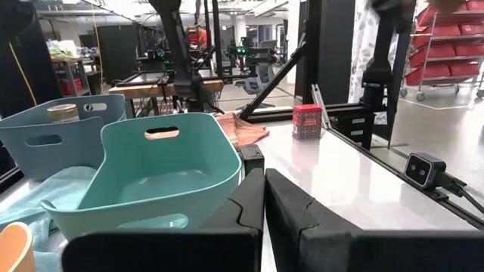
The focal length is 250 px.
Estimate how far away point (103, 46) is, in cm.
526.6
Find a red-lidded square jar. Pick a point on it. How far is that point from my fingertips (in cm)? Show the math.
Where the fingertips would meet: pixel (266, 180), depth ~ 11.0 cm
Red-lidded square jar: pixel (306, 112), depth ~ 60.9 cm
Forward = object depth - fingertip depth = 60.9 - 11.0 = 49.9 cm
Right of the fingertips ~ 14.6 cm
Down from the fingertips ~ -8.2 cm
Distance = sqrt(forward**2 + right**2 + down**2) = sqrt(49.9**2 + 14.6**2 + (-8.2)**2) = 52.6 cm
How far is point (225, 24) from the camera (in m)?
4.167
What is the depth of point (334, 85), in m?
3.114
